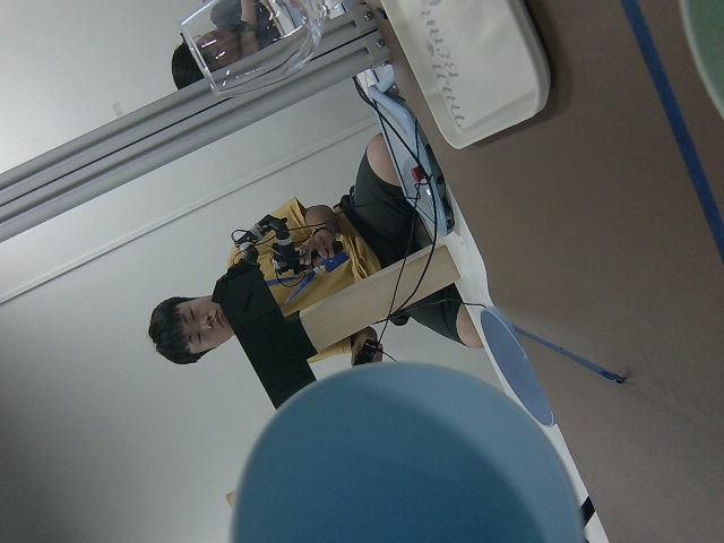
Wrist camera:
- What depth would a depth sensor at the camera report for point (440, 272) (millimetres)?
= 1247
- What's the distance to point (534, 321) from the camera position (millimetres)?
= 586
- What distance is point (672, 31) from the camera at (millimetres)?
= 232
